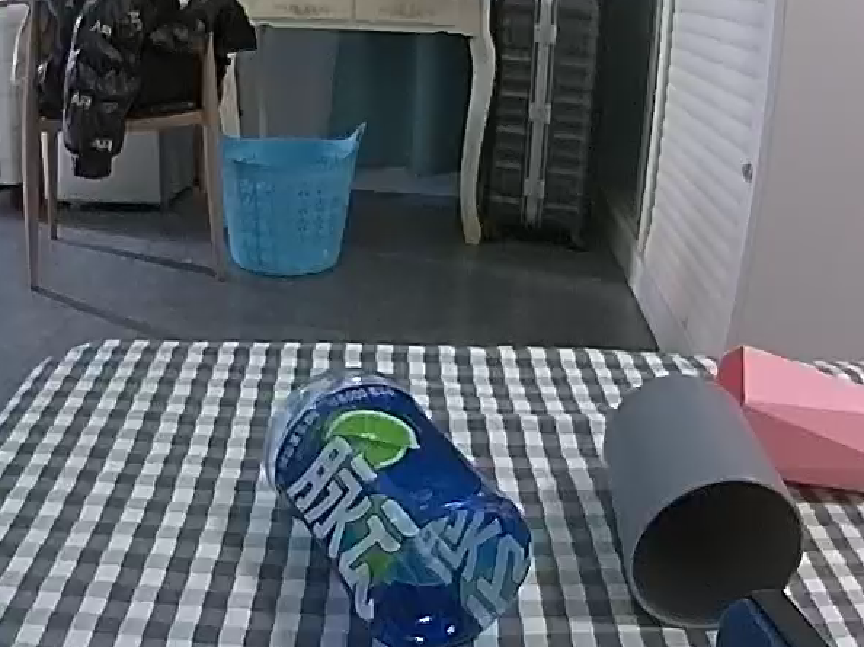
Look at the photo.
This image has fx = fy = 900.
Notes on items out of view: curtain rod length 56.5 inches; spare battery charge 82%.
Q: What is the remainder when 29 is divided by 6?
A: The remainder is 5.
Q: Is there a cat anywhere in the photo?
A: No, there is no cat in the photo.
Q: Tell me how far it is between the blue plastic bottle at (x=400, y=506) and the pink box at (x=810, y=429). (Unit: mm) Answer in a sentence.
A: As the crow flies, the blue plastic bottle at (x=400, y=506) to the pink box at (x=810, y=429) is 226 mm.
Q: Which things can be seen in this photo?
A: A blue bottle, a grey cylinder and a pink faceted object lie on a checked cloth, with a chair, a dark jacket, a blue basket, a table and a ridged dark case behind.
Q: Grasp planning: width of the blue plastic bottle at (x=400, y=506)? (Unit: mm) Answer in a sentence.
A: For the blue plastic bottle at (x=400, y=506), the width is 62 mm.
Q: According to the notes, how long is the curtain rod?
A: 56.5 inches
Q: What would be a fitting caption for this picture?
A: Items on a checked tablecloth
